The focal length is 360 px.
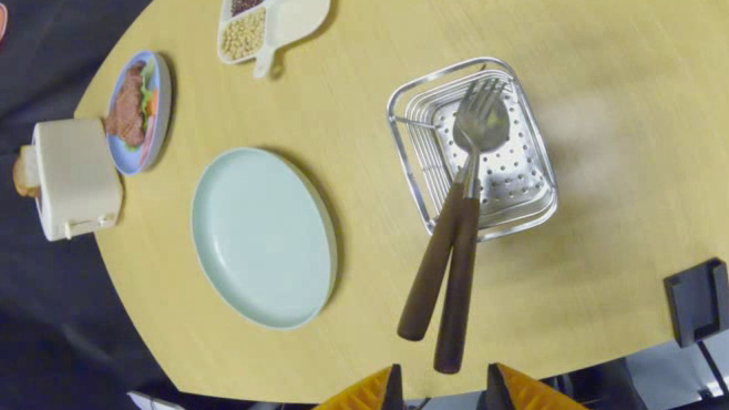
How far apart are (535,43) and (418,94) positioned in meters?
0.110

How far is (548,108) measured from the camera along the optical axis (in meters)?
0.241

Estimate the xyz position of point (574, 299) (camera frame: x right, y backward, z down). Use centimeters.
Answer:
(17.0, -24.9, 9.2)

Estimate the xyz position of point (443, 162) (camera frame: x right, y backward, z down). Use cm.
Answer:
(6.3, -28.0, -4.0)

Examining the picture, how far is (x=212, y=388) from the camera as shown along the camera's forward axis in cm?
52.5

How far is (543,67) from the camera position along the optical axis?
23.8 centimetres

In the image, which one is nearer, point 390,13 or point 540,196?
point 540,196

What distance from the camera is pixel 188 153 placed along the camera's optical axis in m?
0.432

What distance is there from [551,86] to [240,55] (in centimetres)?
32.4

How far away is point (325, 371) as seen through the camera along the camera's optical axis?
382 mm

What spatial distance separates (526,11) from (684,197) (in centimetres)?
22.3

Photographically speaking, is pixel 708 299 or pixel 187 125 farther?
pixel 187 125

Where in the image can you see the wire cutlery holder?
(510, 192)

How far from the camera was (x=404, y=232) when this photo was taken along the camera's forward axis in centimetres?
31.0

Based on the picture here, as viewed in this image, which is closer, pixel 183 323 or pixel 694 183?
pixel 694 183

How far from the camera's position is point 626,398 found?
393 millimetres

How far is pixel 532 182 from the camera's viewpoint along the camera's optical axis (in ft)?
0.820

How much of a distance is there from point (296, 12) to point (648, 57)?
1.117ft
